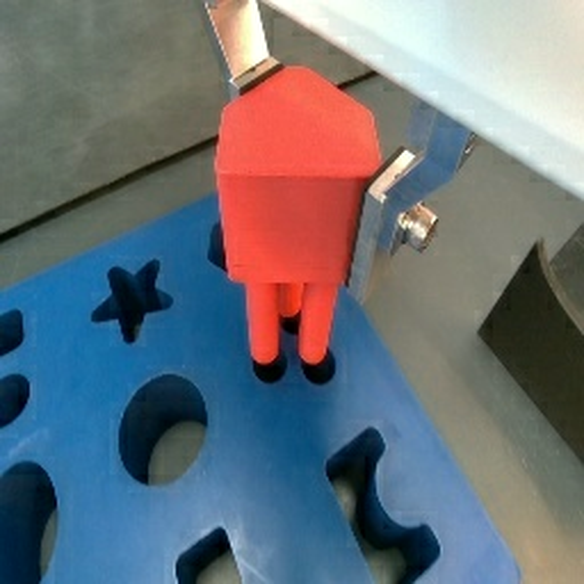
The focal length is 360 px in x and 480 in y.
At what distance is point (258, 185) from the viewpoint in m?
0.12

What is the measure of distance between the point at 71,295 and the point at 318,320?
0.487ft

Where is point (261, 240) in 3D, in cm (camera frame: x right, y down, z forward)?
(-0.9, -1.5, 12.9)

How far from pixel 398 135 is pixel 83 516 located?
13.99 inches

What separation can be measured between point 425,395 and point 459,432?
0.03 meters

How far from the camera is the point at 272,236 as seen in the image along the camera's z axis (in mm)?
128

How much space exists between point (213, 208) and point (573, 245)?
0.27 meters

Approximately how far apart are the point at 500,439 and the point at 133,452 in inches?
8.75

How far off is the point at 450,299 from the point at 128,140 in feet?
0.96

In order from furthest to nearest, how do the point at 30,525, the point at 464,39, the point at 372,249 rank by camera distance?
the point at 30,525
the point at 372,249
the point at 464,39

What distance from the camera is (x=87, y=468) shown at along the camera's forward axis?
6.51 inches

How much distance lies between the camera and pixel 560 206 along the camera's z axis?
32.7cm

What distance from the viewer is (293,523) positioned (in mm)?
157

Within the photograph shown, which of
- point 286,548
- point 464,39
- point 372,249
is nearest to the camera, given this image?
point 464,39

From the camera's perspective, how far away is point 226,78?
135 mm

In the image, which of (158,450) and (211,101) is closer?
(158,450)

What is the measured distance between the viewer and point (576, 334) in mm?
200

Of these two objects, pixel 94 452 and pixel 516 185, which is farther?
pixel 516 185

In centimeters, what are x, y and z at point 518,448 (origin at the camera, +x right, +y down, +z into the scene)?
(14.9, 7.3, 22.5)

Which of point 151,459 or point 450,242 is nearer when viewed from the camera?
point 151,459

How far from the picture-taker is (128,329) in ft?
0.77

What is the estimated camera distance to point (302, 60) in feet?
1.25

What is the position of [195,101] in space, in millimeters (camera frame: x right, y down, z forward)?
(-86, -138, 338)
